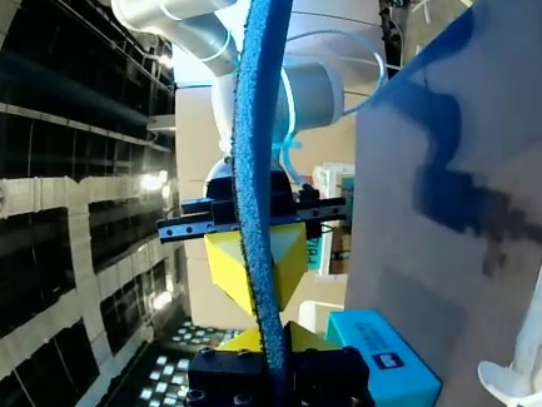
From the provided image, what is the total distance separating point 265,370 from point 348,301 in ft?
3.147

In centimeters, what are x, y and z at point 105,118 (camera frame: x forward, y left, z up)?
(535.0, 404.5, 215.0)

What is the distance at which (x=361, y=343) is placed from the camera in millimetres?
479

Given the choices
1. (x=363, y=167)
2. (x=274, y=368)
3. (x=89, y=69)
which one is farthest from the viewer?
(x=89, y=69)

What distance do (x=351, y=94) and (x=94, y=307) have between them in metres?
6.254

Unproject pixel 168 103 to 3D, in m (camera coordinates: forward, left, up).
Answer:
(7.118, 3.066, 3.027)

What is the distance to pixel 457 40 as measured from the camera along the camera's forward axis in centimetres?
31.3

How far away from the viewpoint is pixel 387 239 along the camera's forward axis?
2.116 ft

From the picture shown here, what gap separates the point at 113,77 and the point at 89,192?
2807mm

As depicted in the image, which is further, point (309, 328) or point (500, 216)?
point (309, 328)

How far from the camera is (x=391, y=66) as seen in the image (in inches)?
72.19

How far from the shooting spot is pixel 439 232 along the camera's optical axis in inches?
16.19

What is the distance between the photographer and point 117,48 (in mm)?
4871

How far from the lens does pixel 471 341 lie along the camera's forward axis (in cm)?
27.1

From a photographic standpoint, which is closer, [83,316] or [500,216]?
[500,216]

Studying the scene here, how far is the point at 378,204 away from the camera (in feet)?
2.361

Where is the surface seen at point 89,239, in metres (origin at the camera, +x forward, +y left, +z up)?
(4.853, 4.049, -0.730)

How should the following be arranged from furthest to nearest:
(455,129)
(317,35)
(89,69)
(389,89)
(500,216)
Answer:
1. (89,69)
2. (317,35)
3. (389,89)
4. (455,129)
5. (500,216)

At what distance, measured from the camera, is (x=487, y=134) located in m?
0.283

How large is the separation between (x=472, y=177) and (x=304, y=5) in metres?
2.425

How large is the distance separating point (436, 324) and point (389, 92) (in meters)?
0.587

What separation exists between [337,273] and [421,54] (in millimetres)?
1558
